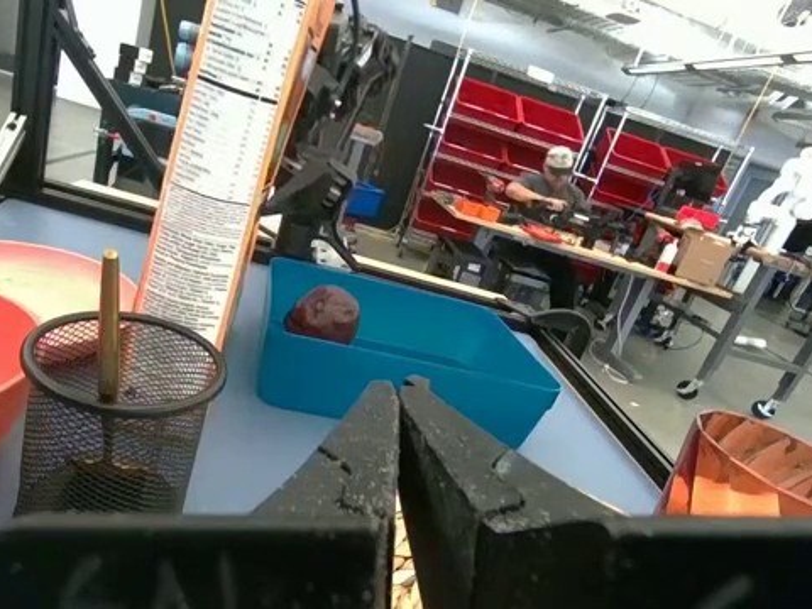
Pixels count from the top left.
Quick sanity check: is the dark-red fruit seen at [327, 312] closer than 1 meter to the end effector tips?
[a] Yes [b] No
[a] Yes
